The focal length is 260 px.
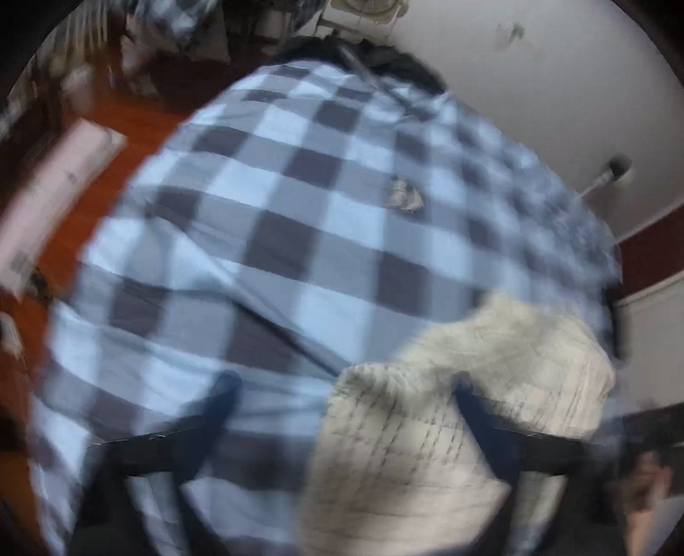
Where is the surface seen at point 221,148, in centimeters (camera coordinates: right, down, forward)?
(-17.7, -20.8, 29.9)

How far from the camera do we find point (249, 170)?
0.300 m

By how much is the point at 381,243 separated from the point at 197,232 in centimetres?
22.6

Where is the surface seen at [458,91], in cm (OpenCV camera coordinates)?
(70.8, -130.2, 119.5)

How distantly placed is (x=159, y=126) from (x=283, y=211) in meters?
1.187

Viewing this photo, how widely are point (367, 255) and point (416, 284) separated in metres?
0.075

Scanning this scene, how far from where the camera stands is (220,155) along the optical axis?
29.5cm

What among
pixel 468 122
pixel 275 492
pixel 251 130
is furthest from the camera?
pixel 468 122

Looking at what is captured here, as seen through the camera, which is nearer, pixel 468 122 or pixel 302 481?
pixel 302 481

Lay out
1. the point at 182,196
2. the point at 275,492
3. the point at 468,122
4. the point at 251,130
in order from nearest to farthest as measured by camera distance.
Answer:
the point at 275,492 < the point at 182,196 < the point at 251,130 < the point at 468,122

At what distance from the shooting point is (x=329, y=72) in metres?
0.443

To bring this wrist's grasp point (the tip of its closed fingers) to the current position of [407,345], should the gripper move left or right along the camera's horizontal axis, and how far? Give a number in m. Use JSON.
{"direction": "right", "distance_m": 0.071}

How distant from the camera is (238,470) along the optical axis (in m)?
0.198

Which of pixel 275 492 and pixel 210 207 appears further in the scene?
pixel 210 207

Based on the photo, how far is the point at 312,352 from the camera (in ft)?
0.851

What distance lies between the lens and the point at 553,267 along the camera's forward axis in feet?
1.667

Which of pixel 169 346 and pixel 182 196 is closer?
pixel 169 346

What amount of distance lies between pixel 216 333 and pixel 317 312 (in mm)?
108

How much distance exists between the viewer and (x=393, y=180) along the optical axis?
1.258ft

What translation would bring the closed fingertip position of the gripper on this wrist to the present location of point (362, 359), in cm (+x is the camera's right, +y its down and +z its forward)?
(1.7, 3.3, 14.7)

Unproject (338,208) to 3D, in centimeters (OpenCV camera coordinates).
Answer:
(-1.1, -11.5, 33.2)

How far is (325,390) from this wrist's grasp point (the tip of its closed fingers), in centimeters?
14.0

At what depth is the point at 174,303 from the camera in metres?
0.227

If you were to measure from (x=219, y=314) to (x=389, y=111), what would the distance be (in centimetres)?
50.5

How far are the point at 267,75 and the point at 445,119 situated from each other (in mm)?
429

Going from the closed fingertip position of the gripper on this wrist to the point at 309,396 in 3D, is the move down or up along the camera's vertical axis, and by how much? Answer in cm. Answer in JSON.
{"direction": "down", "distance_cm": 6.5}

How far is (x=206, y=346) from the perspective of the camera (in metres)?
0.228
